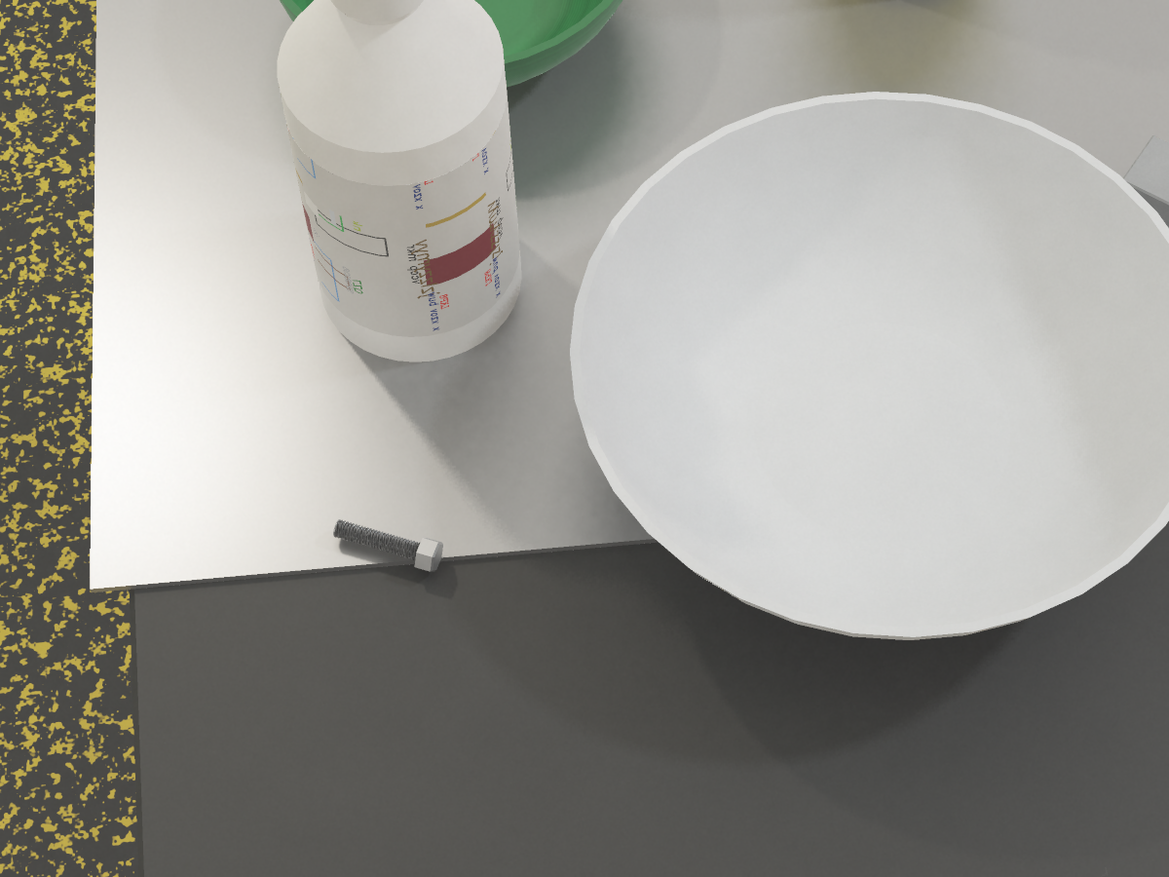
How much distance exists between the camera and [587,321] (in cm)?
80.7

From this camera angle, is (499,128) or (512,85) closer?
(499,128)

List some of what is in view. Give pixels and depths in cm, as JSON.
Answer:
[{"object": "bowl", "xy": [884, 364], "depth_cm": 84.9}]

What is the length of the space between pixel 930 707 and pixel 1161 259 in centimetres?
15.6

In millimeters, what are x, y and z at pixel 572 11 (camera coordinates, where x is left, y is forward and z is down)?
(4, 922, -149)

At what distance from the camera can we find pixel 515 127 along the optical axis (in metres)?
0.907

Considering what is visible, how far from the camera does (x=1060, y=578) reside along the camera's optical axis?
77.9 centimetres

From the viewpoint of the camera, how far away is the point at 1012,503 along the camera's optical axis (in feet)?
2.691

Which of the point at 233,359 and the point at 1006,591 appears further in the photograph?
the point at 233,359

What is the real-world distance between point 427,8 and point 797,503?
0.194 m

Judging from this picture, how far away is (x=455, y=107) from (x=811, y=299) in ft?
0.511

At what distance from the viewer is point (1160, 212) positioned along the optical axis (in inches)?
33.92

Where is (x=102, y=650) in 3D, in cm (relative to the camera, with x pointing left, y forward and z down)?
(33.7, 185.4, 14.8)

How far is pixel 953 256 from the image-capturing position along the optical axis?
33.80 inches

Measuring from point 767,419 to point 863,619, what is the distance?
0.292 feet

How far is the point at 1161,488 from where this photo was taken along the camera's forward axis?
782mm

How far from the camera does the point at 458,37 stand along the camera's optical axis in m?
0.762

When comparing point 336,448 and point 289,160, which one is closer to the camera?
point 336,448
